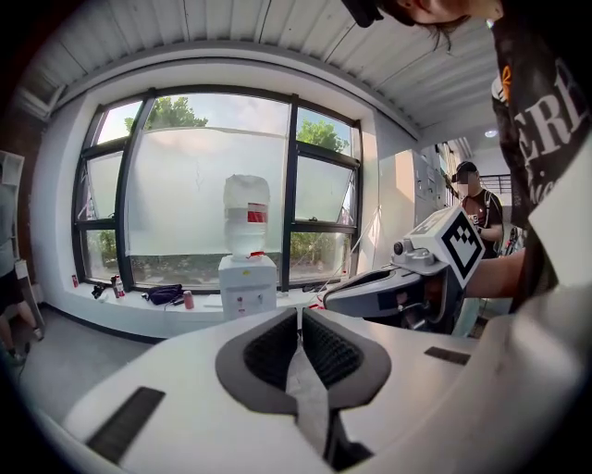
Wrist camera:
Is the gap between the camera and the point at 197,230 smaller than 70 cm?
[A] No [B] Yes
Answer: [A] No
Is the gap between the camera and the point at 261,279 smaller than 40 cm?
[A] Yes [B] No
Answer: [B] No
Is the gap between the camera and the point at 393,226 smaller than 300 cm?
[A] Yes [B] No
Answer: [A] Yes
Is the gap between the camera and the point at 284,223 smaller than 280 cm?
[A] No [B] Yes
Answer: [B] Yes
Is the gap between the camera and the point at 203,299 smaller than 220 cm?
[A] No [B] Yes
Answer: [B] Yes
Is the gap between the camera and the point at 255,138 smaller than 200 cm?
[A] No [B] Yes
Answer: [B] Yes
